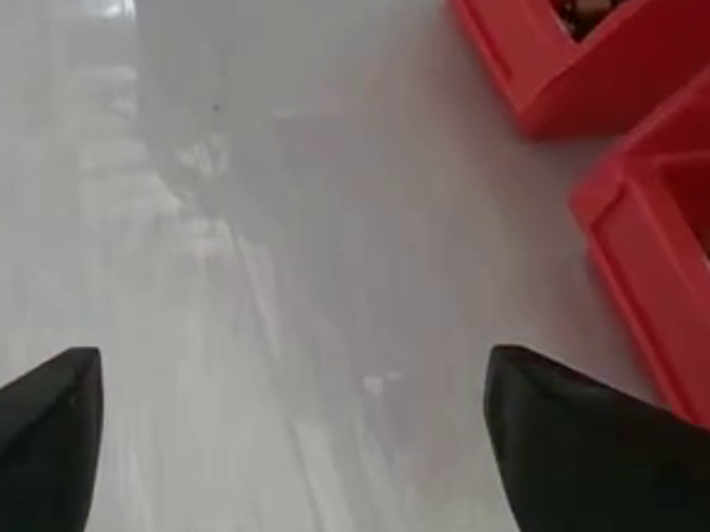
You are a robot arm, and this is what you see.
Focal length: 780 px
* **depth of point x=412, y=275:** 27 centimeters
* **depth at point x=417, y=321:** 26 centimeters
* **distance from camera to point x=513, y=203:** 30 centimeters
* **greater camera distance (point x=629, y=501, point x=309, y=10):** Point x=309, y=10
